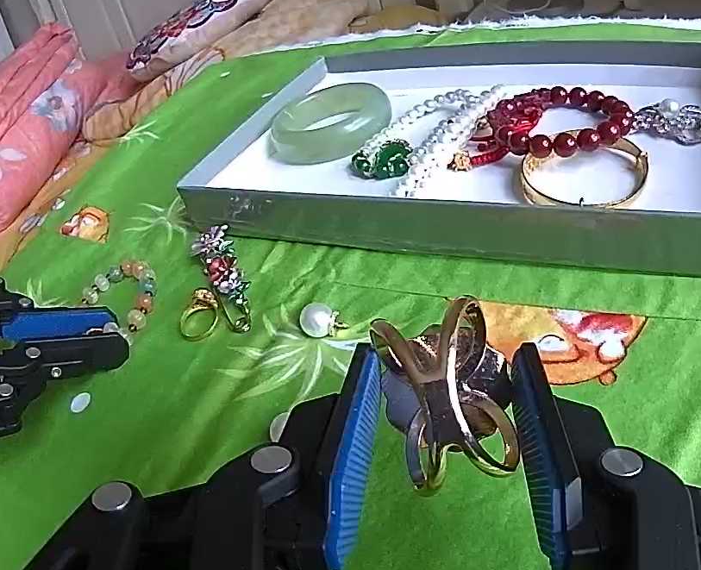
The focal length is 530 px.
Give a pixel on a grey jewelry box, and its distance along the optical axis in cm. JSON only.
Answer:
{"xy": [484, 234], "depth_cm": 20.0}

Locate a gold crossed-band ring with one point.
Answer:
(453,403)

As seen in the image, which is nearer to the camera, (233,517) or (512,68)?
(233,517)

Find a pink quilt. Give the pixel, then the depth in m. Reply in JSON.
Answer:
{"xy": [1, 144], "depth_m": 0.903}

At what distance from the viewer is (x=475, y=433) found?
0.112 meters

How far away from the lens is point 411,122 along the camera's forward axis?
31.3cm

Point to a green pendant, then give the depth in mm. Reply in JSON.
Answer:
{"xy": [389, 160], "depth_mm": 281}

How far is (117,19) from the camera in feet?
4.636

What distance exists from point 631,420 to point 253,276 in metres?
0.178

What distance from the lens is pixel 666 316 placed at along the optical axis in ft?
0.530

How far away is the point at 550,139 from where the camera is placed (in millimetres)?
228

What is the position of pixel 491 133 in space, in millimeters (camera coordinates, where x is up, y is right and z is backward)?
(82, 75, -273)

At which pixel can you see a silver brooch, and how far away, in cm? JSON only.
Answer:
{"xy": [678, 122], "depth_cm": 22.4}

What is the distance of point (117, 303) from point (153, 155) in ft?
0.609

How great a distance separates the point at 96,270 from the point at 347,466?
27.6cm

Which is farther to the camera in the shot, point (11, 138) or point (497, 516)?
point (11, 138)

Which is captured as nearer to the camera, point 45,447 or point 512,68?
point 45,447

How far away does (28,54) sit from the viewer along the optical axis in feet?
3.318

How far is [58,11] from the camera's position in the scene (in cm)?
150.2

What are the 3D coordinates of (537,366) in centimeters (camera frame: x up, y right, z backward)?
(-1.7, 3.7, -10.3)

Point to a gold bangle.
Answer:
[583, 178]

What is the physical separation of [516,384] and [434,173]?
163 millimetres

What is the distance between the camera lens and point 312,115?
13.48 inches
